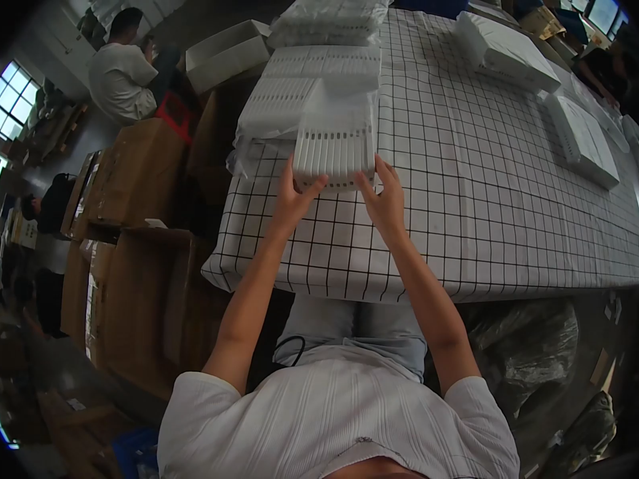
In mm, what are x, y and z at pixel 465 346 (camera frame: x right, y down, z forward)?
(233, 171, 316)

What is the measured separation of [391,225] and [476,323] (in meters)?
0.425

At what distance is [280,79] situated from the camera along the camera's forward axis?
20.38 inches

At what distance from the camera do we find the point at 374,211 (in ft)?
1.200

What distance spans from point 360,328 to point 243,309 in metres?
0.300

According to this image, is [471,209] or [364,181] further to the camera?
[471,209]

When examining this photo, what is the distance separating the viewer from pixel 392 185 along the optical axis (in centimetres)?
36.5

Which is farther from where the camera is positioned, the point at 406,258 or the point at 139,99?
the point at 139,99

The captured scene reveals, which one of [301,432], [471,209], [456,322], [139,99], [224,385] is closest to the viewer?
[301,432]

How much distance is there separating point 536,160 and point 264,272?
0.759 metres

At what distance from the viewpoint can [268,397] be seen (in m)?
0.224

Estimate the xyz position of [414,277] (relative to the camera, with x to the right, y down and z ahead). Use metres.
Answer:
(0.145, 0.058, 0.353)

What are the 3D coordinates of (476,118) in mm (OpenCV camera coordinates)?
(430, -343, 517)

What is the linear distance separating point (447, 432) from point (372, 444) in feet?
0.274

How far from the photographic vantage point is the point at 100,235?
2.296 feet

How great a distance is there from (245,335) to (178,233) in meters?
0.467

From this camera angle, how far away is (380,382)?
10.86 inches

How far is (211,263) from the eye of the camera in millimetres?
510

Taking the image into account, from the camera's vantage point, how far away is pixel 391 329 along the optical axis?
490 millimetres

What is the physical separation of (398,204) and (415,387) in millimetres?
272

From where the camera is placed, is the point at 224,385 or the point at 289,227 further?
the point at 289,227

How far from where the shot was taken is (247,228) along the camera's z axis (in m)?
0.513

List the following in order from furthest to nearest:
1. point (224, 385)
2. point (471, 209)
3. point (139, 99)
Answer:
point (139, 99), point (471, 209), point (224, 385)
